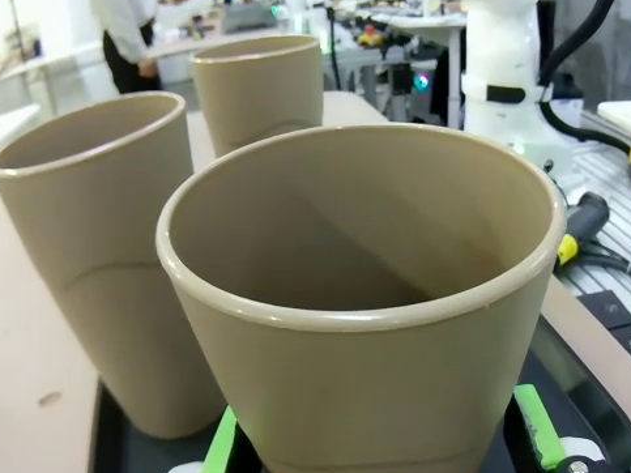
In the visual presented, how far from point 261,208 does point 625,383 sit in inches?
9.10

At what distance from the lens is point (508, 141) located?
64.2cm

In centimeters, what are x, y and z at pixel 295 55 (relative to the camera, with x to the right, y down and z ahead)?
(-1.3, -10.5, 26.4)

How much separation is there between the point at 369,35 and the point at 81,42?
2370mm

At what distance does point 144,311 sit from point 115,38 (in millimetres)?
1985

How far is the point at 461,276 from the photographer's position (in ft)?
0.413

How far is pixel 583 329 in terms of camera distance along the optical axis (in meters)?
0.261

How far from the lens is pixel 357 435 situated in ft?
0.262

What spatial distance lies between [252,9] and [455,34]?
955mm

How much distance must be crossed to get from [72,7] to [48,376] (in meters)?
3.588

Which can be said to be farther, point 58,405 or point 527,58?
point 527,58

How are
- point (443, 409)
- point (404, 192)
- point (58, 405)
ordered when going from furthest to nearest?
point (58, 405), point (404, 192), point (443, 409)

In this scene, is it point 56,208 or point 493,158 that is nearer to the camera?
point 493,158

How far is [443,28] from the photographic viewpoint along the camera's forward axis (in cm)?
208.5

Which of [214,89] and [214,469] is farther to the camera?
[214,89]

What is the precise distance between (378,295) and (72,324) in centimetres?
13.4

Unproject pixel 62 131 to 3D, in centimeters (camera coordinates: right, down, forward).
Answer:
(-12.1, -5.0, 20.2)

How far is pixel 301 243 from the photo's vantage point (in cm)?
13.1

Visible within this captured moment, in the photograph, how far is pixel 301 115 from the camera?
28.0cm

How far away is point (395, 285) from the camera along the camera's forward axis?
0.140 m

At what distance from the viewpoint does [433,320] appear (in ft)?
0.210

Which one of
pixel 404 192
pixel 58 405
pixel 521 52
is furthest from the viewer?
pixel 521 52

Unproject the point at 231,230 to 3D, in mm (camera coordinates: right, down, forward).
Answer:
(-20, -1, 115)
